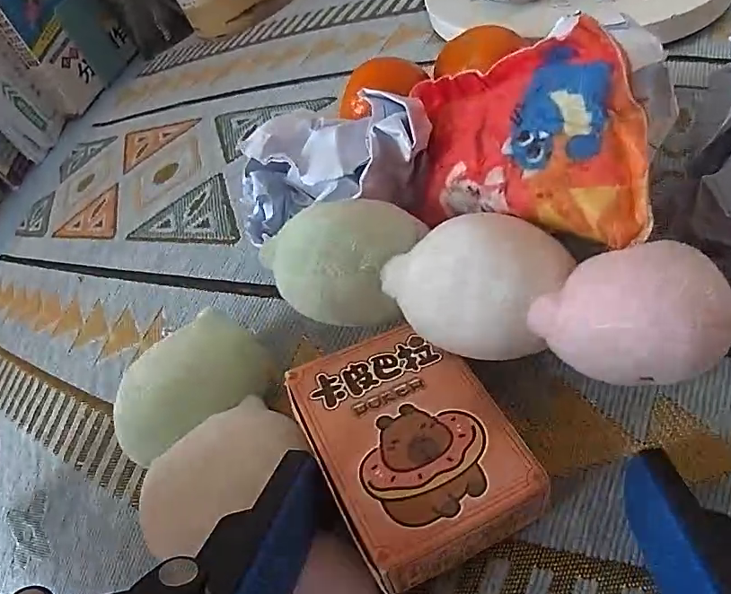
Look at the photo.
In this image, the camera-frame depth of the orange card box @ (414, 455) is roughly 0.114 metres.
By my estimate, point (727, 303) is 0.085 metres from the camera.
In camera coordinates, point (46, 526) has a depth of 0.188 metres.
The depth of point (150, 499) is 0.130 metres.
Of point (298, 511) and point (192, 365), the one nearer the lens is point (298, 511).
